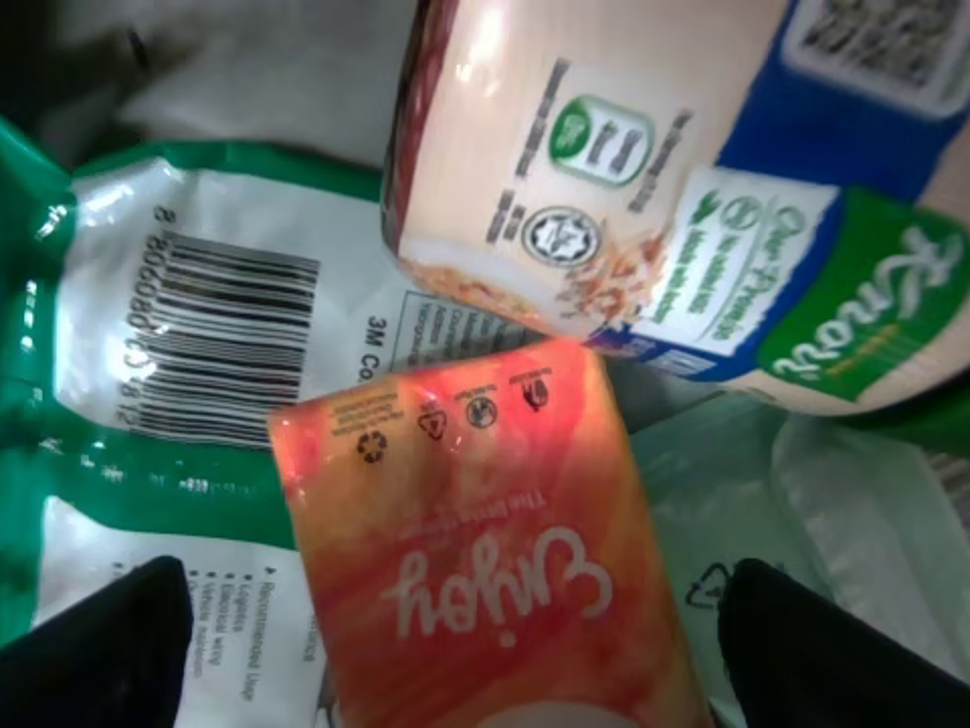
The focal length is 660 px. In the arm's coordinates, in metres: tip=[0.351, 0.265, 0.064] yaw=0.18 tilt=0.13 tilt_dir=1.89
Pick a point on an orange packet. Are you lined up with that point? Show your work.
Orange packet: at (475, 547)
Going straight down, the gripper lands at: (443, 597)
Gap right in the image ≈ 0.005 m
Gap up in the image ≈ 0.009 m
Image right, in the arm's axes = (cos(yaw), sin(yaw)) = (cos(0.18), sin(0.18)) = (0.984, 0.179)
Image up, in the arm's axes = (-sin(yaw), cos(yaw)) = (-0.179, 0.984)
Move = gap right × image right + gap up × image up = 0.005 × (0.984, 0.179) + 0.009 × (-0.179, 0.984) = (0.003, 0.010) m
Target = tip + move = (0.351, 0.265) + (0.003, 0.010) = (0.354, 0.275) m
Distance to move = √(0.003² + 0.010²) = 0.010 m
Lined up (within 0.02 m)? 0.010 < 0.02, so yes
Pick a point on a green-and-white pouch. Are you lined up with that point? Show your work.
Green-and-white pouch: at (182, 344)
Going straight down, the gripper lands at: (443, 597)
Gap right in the image ≈ -0.048 m
Gap up in the image ≈ 0.028 m
Image right, in the arm's axes = (cos(yaw), sin(yaw)) = (cos(0.18), sin(0.18)) = (0.984, 0.179)
Image up, in the arm's axes = (-sin(yaw), cos(yaw)) = (-0.179, 0.984)
Move = gap right × image right + gap up × image up = -0.048 × (0.984, 0.179) + 0.028 × (-0.179, 0.984) = (-0.052, 0.019) m
Target = tip + move = (0.351, 0.265) + (-0.052, 0.019) = (0.299, 0.284) m
Distance to move = √((-0.052)² + 0.019²) = 0.055 m
Lined up (within 0.02 m)? 0.055 ≥ 0.02, so no
